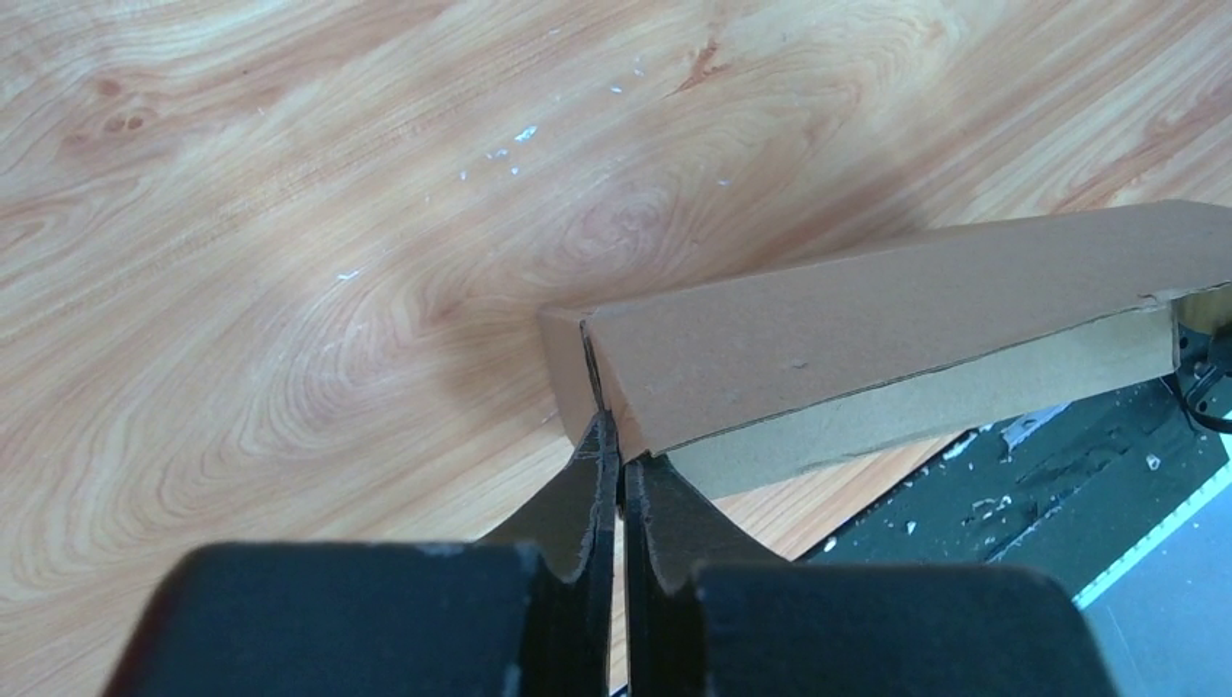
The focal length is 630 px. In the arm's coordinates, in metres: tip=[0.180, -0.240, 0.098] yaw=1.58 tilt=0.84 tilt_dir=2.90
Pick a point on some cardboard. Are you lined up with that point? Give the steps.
Cardboard: pixel (767, 373)
Where the gripper would land if lowered straight down: (566, 388)
Error right in the image ≈ 0.021 m
Error up in the image ≈ 0.016 m
Image right, in the arm's axes = (cos(yaw), sin(yaw)) = (cos(1.58), sin(1.58)) = (-0.009, 1.000)
Image up, in the arm's axes = (-sin(yaw), cos(yaw)) = (-1.000, -0.009)
Move = error right * image right + error up * image up = 0.021 * (-0.009, 1.000) + 0.016 * (-1.000, -0.009) = (-0.016, 0.021) m
Goal = tip + move = (0.180, -0.240) + (-0.016, 0.021) = (0.164, -0.219) m
Length of the move = sqrt((-0.016)^2 + 0.021^2) = 0.026 m
Lined up (within 0.02 m)? 0.026 >= 0.02, so no
